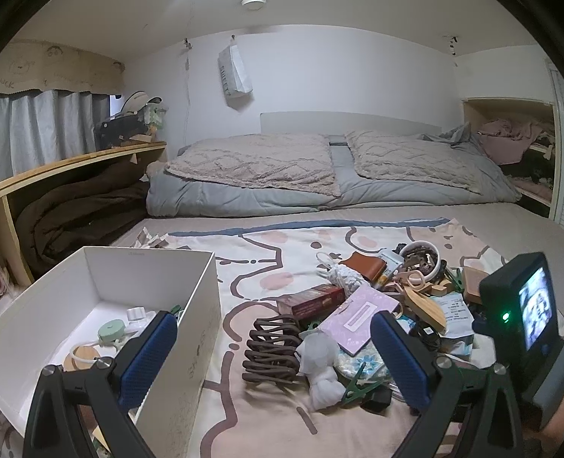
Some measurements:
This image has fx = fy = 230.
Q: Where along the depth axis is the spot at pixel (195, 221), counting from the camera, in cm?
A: Roughly 79.6 centimeters.
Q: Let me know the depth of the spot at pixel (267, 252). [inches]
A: 20.2 inches from the camera.
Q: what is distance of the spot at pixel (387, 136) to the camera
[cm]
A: It's about 100.0 centimeters away.
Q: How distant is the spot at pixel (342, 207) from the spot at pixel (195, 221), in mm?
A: Around 554 millimeters.
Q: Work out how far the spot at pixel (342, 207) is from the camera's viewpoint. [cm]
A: 87.8 centimeters or so.
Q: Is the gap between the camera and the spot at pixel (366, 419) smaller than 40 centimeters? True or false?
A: True
